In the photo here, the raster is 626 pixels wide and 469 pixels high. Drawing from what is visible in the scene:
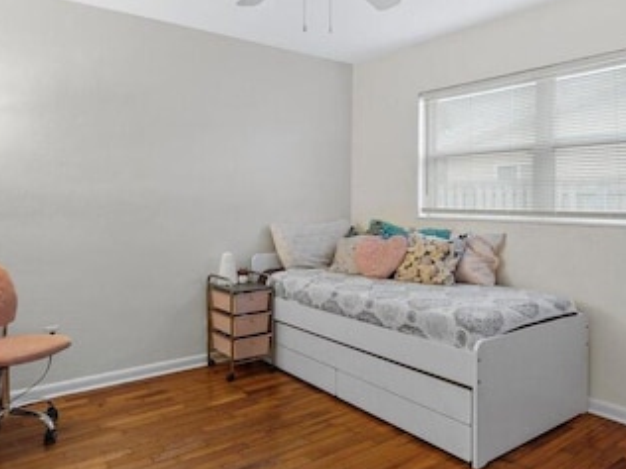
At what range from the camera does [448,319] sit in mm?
2406

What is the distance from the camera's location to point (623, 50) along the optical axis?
2.59 meters

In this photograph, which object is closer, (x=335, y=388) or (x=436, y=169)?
(x=335, y=388)

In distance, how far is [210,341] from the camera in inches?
145

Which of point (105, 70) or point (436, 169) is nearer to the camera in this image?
point (105, 70)

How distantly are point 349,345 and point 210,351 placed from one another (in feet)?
3.92

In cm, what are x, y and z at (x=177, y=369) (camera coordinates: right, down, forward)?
(-92, 90, 357)

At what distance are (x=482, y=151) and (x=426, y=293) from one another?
3.98ft

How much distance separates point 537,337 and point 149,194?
2.52 meters

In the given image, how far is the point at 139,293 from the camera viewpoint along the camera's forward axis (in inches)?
134

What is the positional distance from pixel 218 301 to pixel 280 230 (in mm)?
737

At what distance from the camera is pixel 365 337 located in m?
2.85

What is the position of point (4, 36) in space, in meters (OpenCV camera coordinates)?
(-1.74, -1.14, 2.87)

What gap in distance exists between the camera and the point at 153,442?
2.58m

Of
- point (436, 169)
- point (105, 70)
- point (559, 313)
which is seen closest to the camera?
point (559, 313)

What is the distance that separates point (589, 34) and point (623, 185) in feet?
2.86

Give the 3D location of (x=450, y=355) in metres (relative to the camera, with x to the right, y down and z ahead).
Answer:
(0.65, 0.56, 2.38)

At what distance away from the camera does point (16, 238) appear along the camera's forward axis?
2.99 m

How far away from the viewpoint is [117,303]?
10.9 feet

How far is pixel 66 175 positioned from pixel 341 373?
205 centimetres

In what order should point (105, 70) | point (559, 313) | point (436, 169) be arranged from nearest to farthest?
point (559, 313)
point (105, 70)
point (436, 169)

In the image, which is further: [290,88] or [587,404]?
[290,88]

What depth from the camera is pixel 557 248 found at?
294 centimetres
